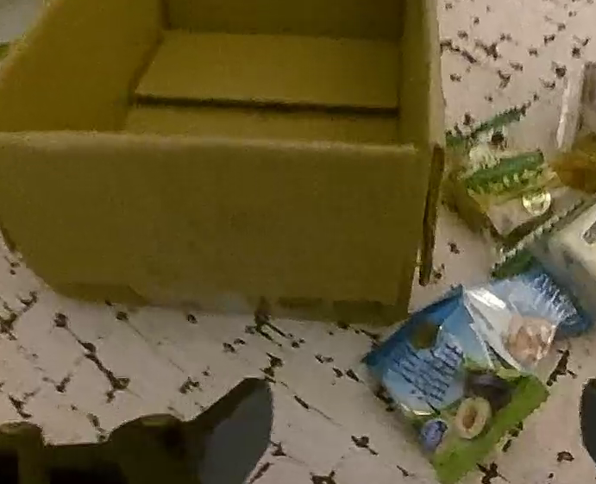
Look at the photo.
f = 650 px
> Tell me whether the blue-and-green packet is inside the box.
No, it's outside.
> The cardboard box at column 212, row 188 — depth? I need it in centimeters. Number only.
19.1
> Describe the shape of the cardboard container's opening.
The opening is roughly rectangular.
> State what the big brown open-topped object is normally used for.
It is normally used for storing or carrying things.
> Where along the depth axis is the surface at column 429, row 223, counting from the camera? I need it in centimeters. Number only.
19.8
